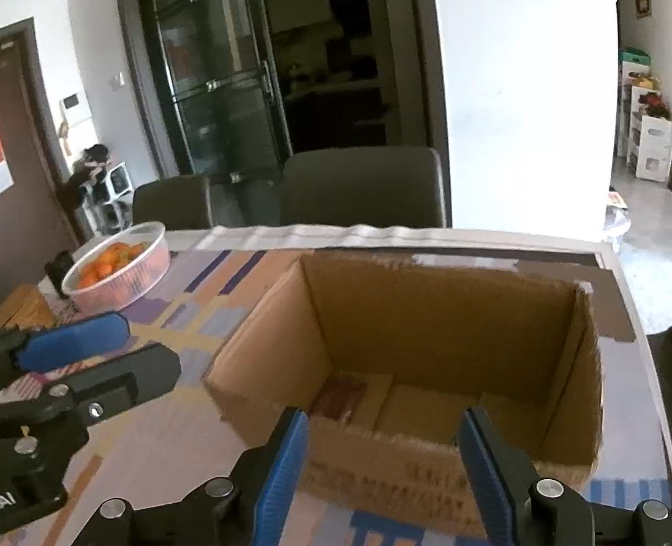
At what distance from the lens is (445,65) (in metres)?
1.10

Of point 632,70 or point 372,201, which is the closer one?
point 372,201

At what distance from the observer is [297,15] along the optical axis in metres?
3.05

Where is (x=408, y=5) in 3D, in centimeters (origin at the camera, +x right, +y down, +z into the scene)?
(22.8, -100.5, 112.8)

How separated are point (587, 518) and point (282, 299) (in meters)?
0.27

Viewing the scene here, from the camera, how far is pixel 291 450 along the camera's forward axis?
3.83 inches

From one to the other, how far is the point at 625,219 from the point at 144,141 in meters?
2.57

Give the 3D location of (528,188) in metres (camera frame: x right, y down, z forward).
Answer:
(0.683, -0.322, 1.214)

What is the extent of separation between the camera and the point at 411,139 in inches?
58.93

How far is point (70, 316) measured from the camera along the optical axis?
67.5cm

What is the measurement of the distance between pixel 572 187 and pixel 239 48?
1507mm

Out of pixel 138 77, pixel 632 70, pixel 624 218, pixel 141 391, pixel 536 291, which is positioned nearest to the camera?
pixel 141 391

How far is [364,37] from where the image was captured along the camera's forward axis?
301.4cm

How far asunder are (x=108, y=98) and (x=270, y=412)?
92.15 inches

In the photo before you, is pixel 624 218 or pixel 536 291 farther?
pixel 624 218

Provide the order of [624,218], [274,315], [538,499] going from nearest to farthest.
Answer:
[538,499], [274,315], [624,218]

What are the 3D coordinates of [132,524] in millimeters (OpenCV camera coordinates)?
(-48, 53, 61)

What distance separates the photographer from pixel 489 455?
3.25 inches

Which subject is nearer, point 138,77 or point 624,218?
point 624,218

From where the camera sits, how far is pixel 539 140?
1.10 meters

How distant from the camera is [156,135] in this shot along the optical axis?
5.951ft

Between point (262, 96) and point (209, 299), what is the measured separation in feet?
4.23

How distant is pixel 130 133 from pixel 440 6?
1722mm
